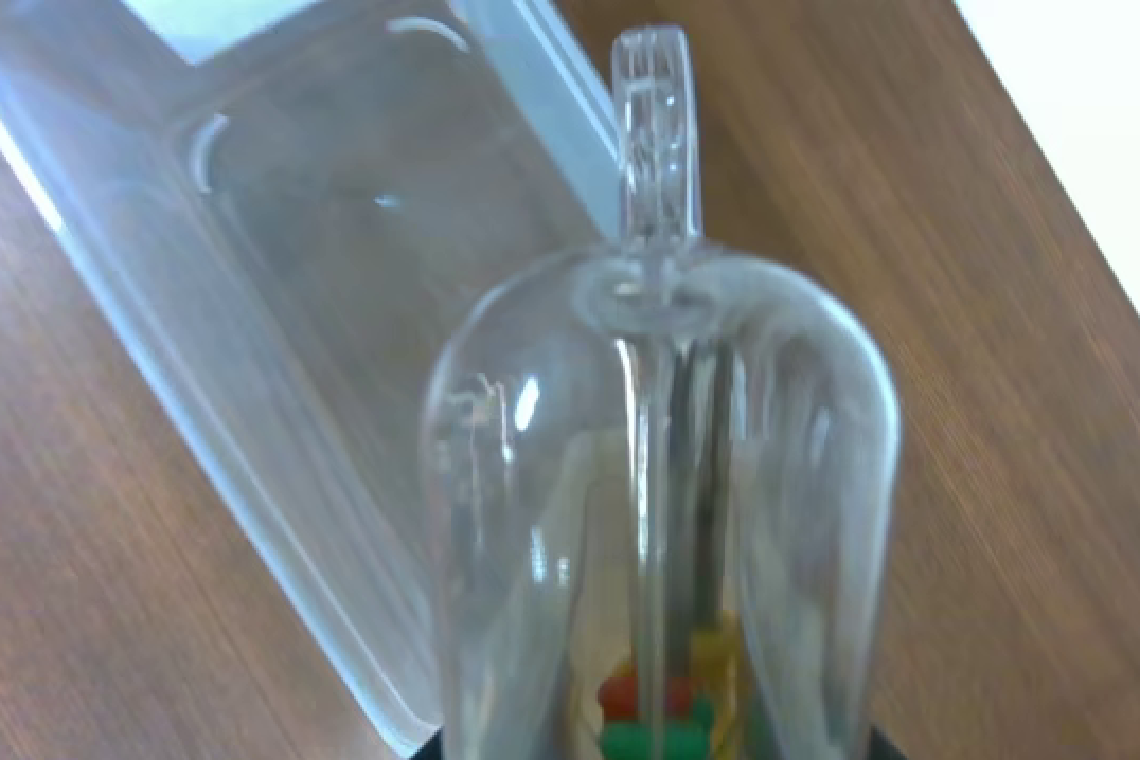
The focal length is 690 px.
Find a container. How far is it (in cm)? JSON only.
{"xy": [304, 161], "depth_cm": 33.7}
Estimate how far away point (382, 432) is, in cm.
33.4
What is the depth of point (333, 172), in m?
0.34
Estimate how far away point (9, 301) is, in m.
0.32
